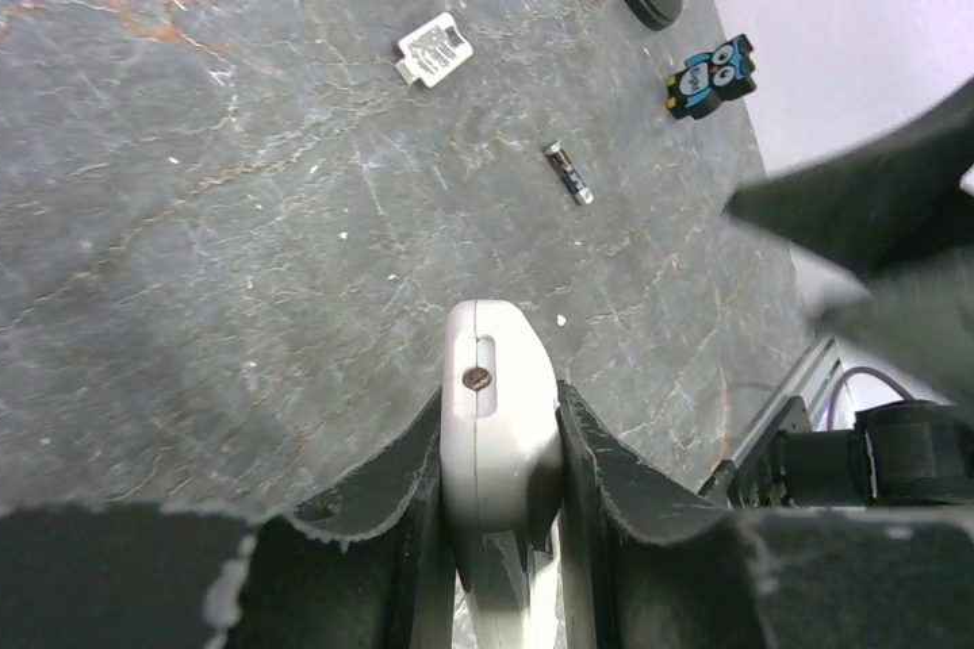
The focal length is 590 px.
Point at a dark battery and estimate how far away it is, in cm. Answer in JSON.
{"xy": [555, 154], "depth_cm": 34.2}
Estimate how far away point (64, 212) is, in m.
0.16
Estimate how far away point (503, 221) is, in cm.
30.4
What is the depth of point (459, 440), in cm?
9.7
